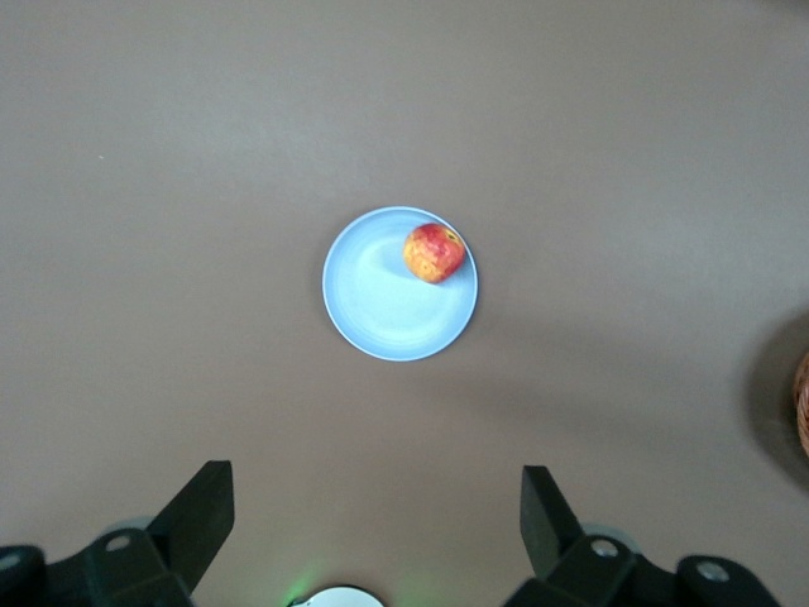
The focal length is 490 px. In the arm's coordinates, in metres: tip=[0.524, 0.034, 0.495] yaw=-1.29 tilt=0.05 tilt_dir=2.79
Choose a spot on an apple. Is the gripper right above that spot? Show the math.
Apple: at (432, 251)
Going straight down, the gripper lands at: (411, 308)
Error right in the image ≈ 0.028 m
Error up in the image ≈ 0.076 m
Image right, in the arm's axes = (cos(yaw), sin(yaw)) = (cos(-1.29), sin(-1.29)) = (0.277, -0.961)
Image up, in the arm's axes = (-sin(yaw), cos(yaw)) = (0.961, 0.277)
Move = error right * image right + error up * image up = 0.028 * (0.277, -0.961) + 0.076 * (0.961, 0.277) = (0.081, -0.006) m
Goal = tip + move = (0.524, 0.034) + (0.081, -0.006) = (0.605, 0.028) m
Length of the move = sqrt(0.081^2 + (-0.006)^2) = 0.081 m
Lined up (within 0.02 m)? 0.081 >= 0.02, so no
